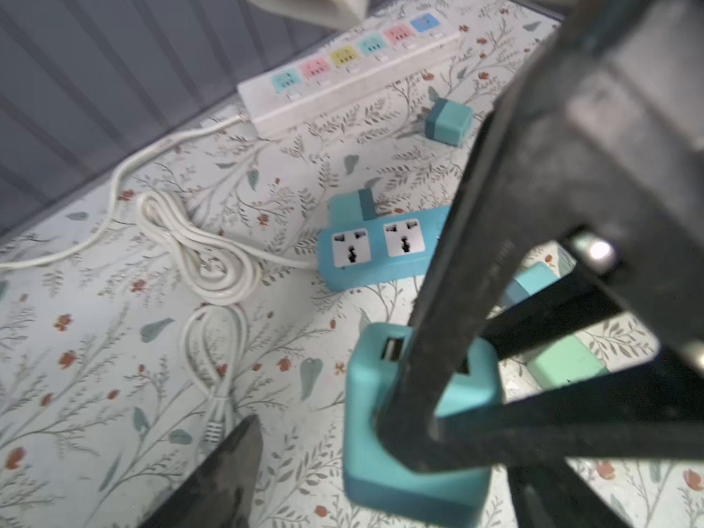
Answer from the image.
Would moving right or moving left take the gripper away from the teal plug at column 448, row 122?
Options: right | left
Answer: left
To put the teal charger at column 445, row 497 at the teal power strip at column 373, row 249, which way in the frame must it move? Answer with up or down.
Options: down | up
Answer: up
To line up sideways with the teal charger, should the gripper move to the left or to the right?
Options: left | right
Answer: right
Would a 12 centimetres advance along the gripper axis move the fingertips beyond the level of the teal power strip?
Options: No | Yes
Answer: No
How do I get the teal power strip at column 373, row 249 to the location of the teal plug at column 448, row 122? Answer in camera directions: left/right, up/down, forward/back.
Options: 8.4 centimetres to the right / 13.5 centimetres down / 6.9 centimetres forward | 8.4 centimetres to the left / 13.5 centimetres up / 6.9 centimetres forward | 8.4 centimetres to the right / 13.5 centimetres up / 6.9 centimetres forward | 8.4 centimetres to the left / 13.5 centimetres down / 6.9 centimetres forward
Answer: 8.4 centimetres to the right / 13.5 centimetres up / 6.9 centimetres forward
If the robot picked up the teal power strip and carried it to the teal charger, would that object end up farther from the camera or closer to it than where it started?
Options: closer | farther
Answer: closer
